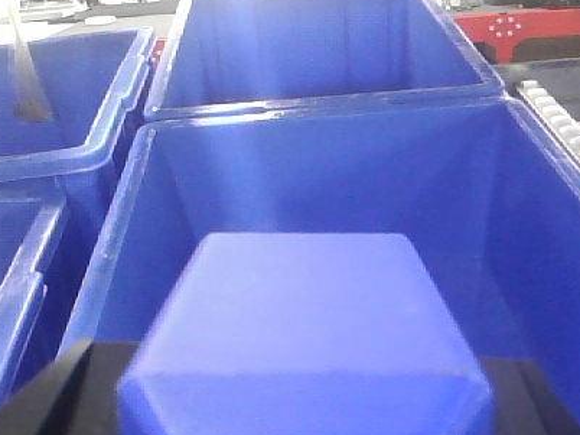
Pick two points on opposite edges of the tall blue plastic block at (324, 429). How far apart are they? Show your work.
Physical span: about 4.0 cm
Opposite edges: (121, 429), (489, 429)
Apparent span = 489 - 121 = 368 px
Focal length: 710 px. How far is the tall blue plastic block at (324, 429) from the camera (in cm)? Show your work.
Depth = focal length * physical span / apparent span = 710 * 4.0 / 368 = 7.7 cm
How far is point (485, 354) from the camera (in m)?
0.59
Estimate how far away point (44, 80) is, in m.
0.85
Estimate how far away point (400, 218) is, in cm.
68.7
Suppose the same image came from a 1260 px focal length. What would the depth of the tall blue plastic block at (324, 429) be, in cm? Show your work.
Depth = focal length * physical span / apparent span = 1260 * 4.0 / 368 = 13.7 cm
